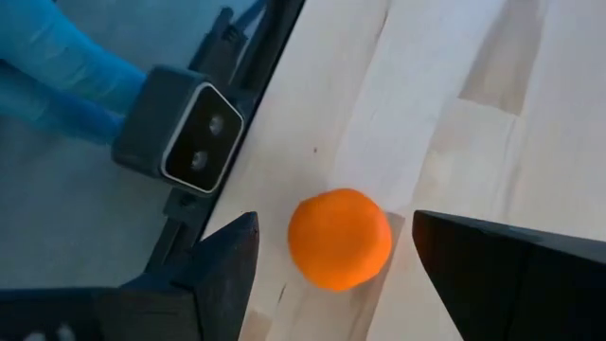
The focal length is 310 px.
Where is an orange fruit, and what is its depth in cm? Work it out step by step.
Position in the image: (339, 231)
Edge pixels: (293, 257), (387, 221)
Size in pixels = √((387 − 293)² + (257 − 221)²) = 101 px
Physical size ≈ 4.2 cm
Depth = focal length × physical size / size in pixels = 310 × 4.2 / 101 = 12.9 cm
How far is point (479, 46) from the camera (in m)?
0.167
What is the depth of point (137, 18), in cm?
20.5
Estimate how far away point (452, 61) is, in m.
0.167
